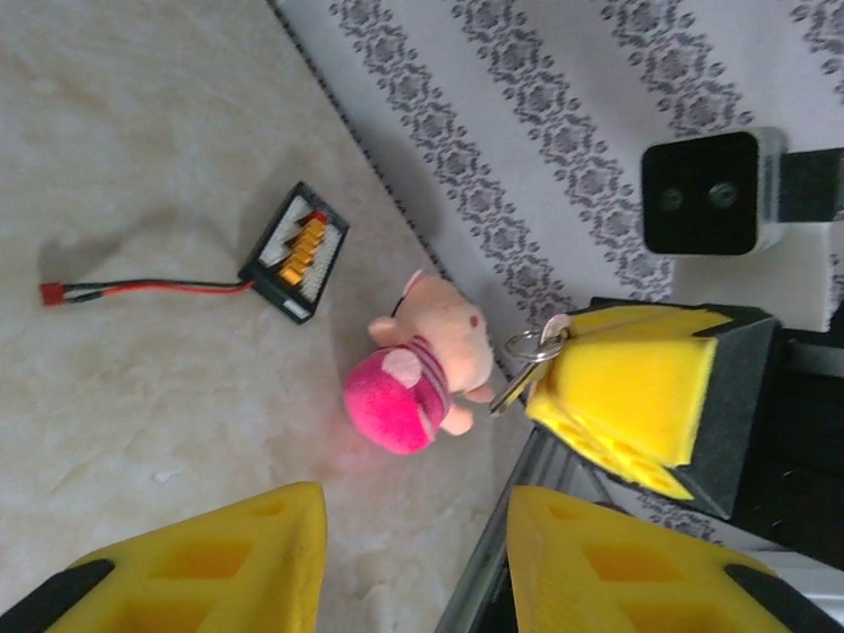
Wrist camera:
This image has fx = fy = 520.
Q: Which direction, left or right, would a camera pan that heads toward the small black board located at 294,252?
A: left
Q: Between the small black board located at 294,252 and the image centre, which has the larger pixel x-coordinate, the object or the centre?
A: the centre
